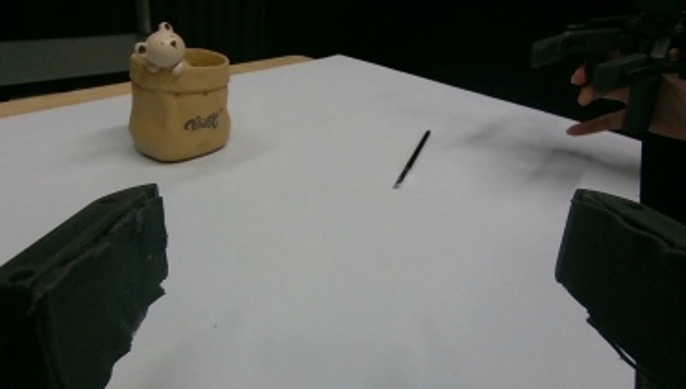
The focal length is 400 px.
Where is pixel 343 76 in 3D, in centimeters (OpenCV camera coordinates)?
(0.0, -18.6, 63.4)

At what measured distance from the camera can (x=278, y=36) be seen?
156.9cm

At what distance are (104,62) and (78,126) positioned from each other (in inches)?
60.68

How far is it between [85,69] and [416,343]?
1.841m

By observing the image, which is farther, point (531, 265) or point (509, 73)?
point (509, 73)

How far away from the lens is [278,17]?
5.025ft

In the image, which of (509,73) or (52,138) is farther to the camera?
(509,73)

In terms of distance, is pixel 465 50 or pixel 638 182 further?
pixel 465 50

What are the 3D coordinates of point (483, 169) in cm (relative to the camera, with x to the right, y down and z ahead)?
(14.0, -2.5, 40.8)

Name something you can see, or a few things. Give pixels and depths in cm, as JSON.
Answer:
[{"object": "pot", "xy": [182, 104], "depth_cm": 30.7}]

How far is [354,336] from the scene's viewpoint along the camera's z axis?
0.207 meters

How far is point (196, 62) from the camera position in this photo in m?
0.354

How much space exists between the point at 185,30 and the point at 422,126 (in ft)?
7.276

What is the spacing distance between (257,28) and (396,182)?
2612 mm

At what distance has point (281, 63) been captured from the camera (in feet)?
2.390

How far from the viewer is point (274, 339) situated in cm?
19.7

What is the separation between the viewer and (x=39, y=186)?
0.272 m

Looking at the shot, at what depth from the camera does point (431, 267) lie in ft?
0.867
